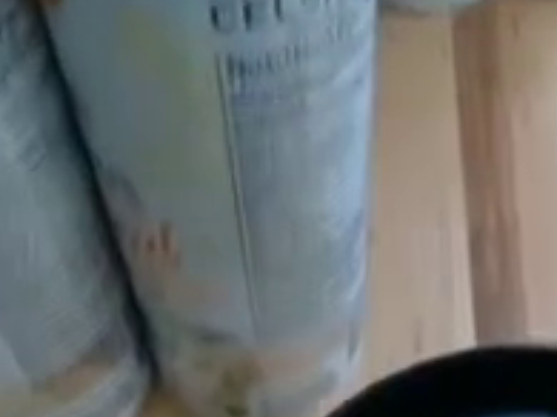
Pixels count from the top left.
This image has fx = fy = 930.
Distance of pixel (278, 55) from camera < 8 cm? No.
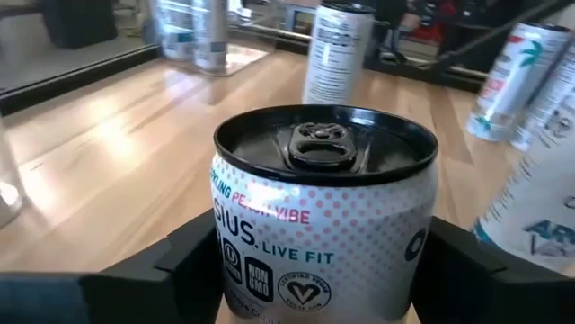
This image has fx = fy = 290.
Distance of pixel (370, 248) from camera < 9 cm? Yes.
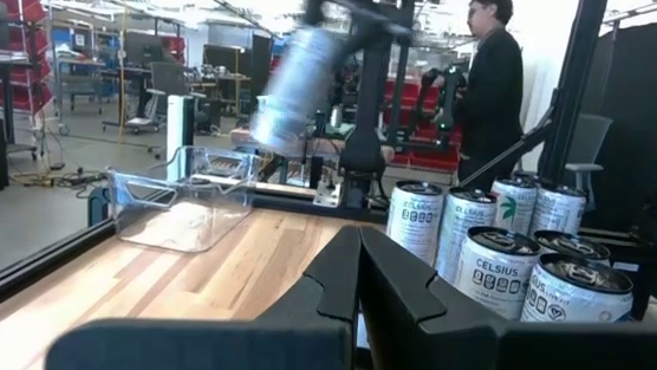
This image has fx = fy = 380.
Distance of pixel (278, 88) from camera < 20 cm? No.
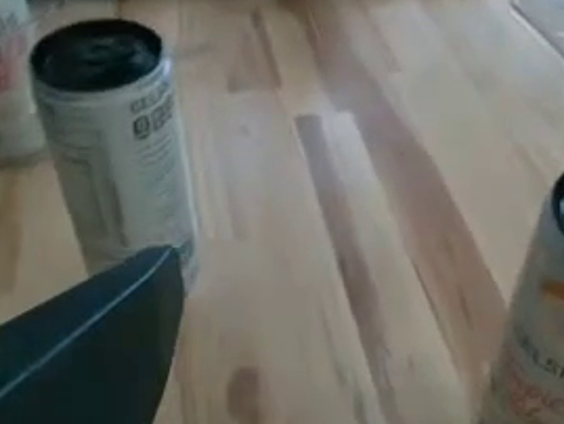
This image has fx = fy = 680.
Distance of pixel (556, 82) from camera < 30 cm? No.
